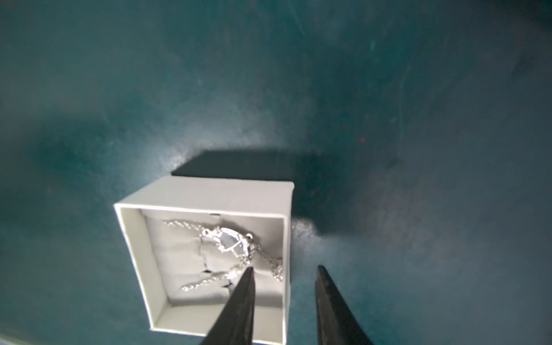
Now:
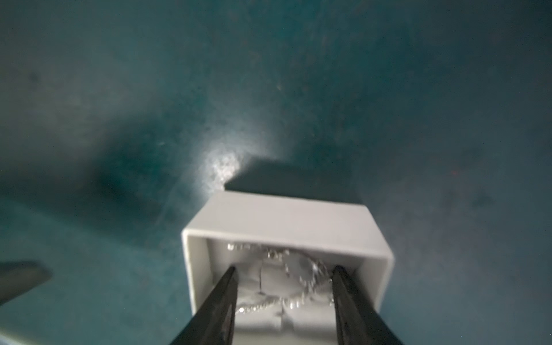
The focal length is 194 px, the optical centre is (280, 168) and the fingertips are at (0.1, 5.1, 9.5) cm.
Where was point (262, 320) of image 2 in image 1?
[212, 292]
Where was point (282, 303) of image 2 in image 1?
[226, 276]
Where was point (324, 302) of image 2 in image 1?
[266, 274]
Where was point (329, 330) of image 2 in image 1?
[273, 298]
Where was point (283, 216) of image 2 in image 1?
[213, 192]
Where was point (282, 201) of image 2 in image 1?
[215, 181]
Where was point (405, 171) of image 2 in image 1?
[322, 144]
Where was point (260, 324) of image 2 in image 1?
[209, 295]
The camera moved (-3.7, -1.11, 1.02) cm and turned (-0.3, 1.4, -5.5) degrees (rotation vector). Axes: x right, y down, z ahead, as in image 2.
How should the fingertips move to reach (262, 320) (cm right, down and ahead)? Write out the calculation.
Same point in image 1: (212, 292)
Lens distortion: small
With the camera's turn undone = (212, 292) rotated by (0.3, -1.4, 5.5) degrees = (195, 284)
Shift in x = 195 - 262 = -67 px
Pixels from centre = 195 - 280 = -85 px
Depth = (focal length * move right - pixels from centre * move ahead) / shift = (194 * (-3.7) - (-85) * 1.02) / (-67) = (-717.8 - (-86.7)) / (-67) = -631.1 / (-67) = 9.4 cm
Right of the camera: about -0.9 cm
Down from the camera: about 6.9 cm
Offset = (right, down, depth) - fingertips = (-0.9, 6.9, 9.4) - (0.1, 5.1, 9.5) = (-1.0, 1.8, -0.1) cm
Would closing now pinch that exact spot? maybe
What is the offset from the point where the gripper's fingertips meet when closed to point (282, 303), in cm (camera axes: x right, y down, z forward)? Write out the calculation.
Same point in image 1: (226, 276)
Lens distortion: small
With the camera's turn undone = (226, 276) rotated by (0.3, -1.4, 5.5) degrees = (211, 270)
Shift in x = 211 - 282 = -71 px
Pixels from centre = 211 - 280 = -69 px
Depth = (focal length * move right - pixels from centre * move ahead) / shift = (194 * (-3.7) - (-69) * 1.02) / (-71) = (-717.8 - (-70.38)) / (-71) = -647.42 / (-71) = 9.1 cm
Right of the camera: about 0.1 cm
Down from the camera: about 5.9 cm
Offset = (right, down, depth) - fingertips = (0.1, 5.9, 9.1) - (0.1, 5.1, 9.5) = (0.0, 0.8, -0.4) cm
Would closing now pinch that exact spot? yes
